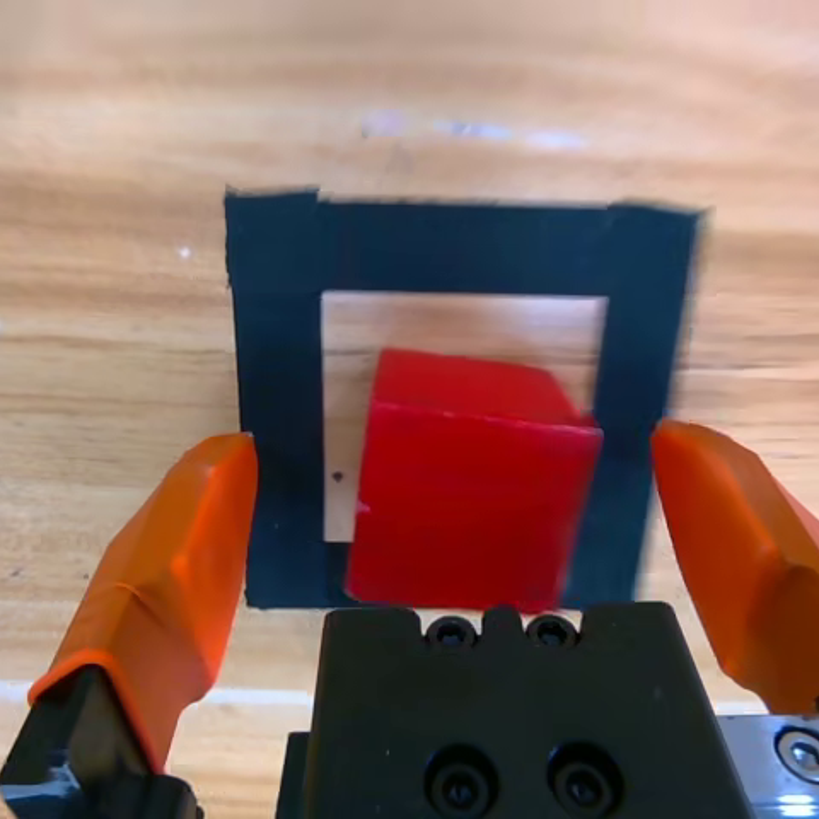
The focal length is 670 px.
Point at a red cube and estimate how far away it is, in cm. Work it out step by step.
Position in the image: (478, 451)
Endpoints: (362, 472), (584, 502)
Span in the image = √((584 - 362)² + (502 - 472)²) = 224 px
Actual span ≈ 3.7 cm
Depth = focal length × actual span / span in the image = 670 × 3.7 / 224 = 11.1 cm
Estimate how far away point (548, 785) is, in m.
0.061
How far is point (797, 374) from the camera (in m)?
0.155
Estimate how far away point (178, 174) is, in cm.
14.1
